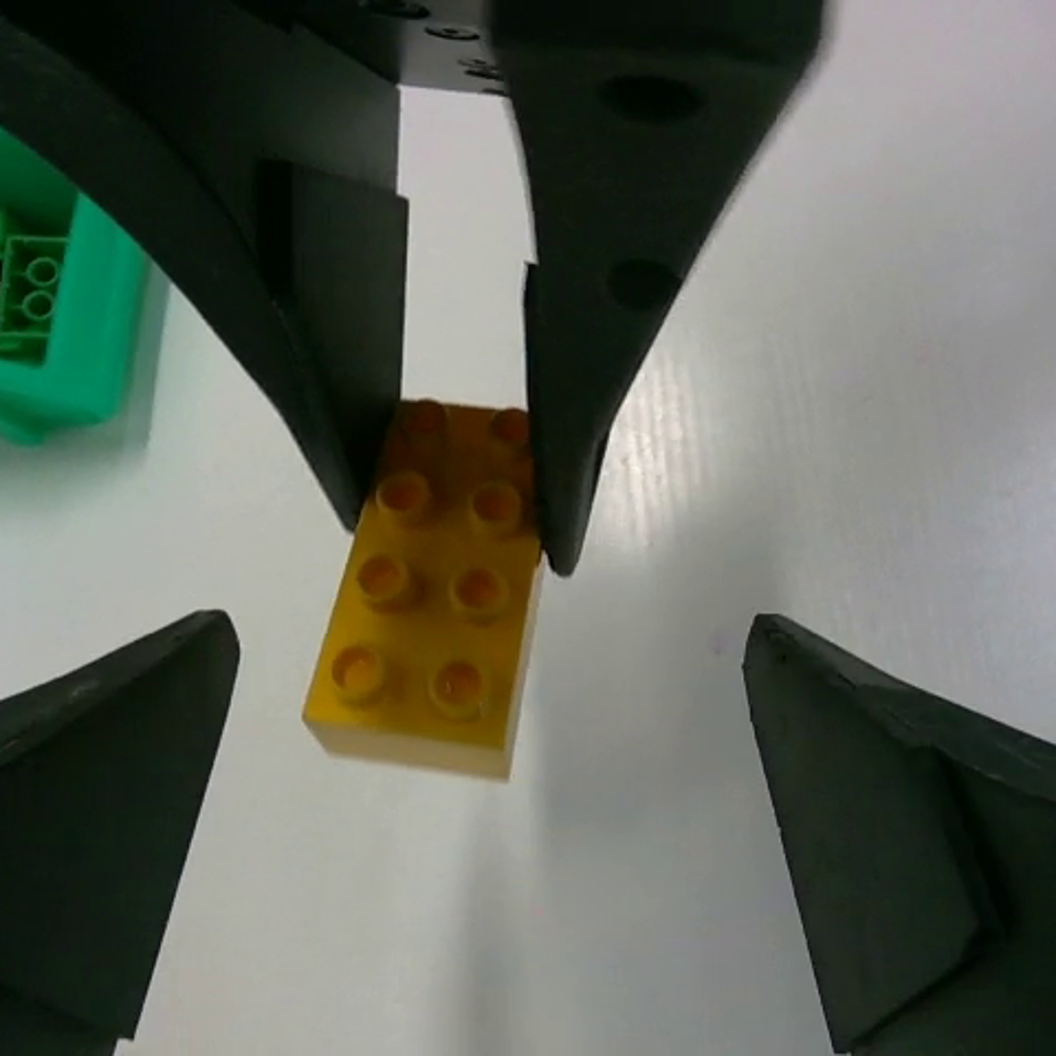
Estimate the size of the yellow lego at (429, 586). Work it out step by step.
Actual span ≈ 5.2 cm
Edges: (404, 762), (456, 407)
Span in pixels = sqrt((456 - 404)^2 + (762 - 407)^2) = 359 px
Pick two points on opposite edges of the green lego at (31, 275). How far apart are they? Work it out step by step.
Actual span ≈ 4.7 cm
Edges: (23, 338), (37, 238)
Span in pixels = sqrt((37 - 23)^2 + (338 - 238)^2) = 101 px
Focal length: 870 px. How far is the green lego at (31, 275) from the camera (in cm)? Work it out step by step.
Depth = focal length * actual span / span in pixels = 870 * 4.7 / 101 = 40.5 cm
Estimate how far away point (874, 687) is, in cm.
10.6
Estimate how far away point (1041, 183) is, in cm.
31.9
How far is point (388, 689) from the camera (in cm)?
10.9
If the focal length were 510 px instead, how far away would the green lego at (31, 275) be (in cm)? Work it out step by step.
Depth = focal length * actual span / span in pixels = 510 * 4.7 / 101 = 23.7 cm
